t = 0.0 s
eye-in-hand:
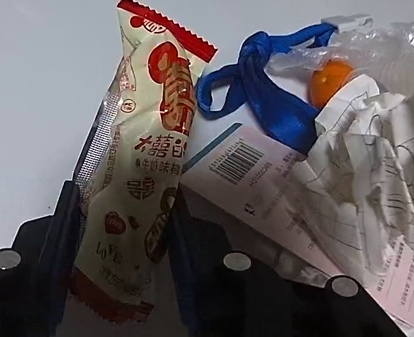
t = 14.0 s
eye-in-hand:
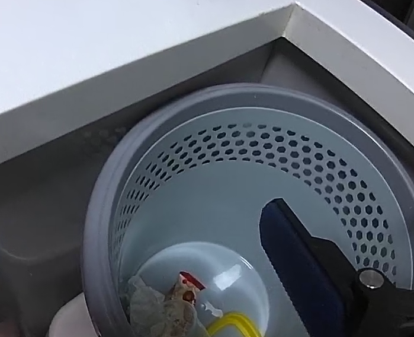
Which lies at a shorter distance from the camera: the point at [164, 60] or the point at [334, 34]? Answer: the point at [164, 60]
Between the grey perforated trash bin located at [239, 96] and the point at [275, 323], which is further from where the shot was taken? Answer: the point at [275, 323]
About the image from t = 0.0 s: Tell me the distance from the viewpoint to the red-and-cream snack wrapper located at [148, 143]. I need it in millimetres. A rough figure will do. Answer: 115 mm
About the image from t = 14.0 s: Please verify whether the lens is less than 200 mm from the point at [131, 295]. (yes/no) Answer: no
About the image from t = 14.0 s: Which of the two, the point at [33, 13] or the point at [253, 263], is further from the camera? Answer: the point at [253, 263]
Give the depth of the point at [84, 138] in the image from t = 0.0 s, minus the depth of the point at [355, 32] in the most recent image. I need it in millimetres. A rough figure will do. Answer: -117 mm
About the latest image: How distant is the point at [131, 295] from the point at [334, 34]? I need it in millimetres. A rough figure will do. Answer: 323 mm
